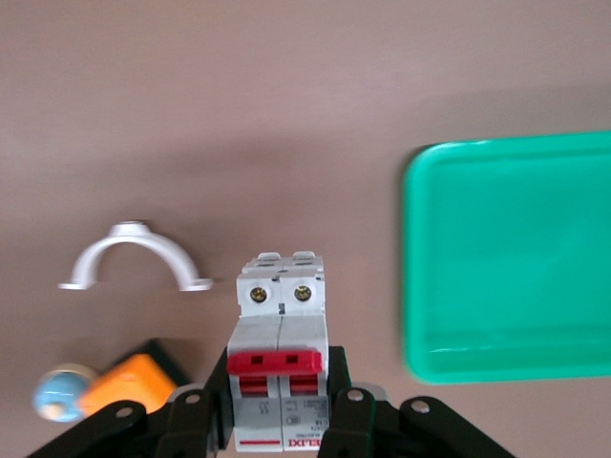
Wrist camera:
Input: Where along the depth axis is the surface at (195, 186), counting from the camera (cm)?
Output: Approximately 38 centimeters.
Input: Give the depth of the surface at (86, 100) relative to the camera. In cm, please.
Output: Approximately 35 centimeters.
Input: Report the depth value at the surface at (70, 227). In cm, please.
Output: Approximately 39 centimeters.
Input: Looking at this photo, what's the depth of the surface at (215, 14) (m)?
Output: Approximately 0.33 meters.
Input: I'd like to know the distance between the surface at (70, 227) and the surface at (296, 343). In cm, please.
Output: Approximately 36 centimeters.
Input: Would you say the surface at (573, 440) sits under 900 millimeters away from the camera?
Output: Yes.
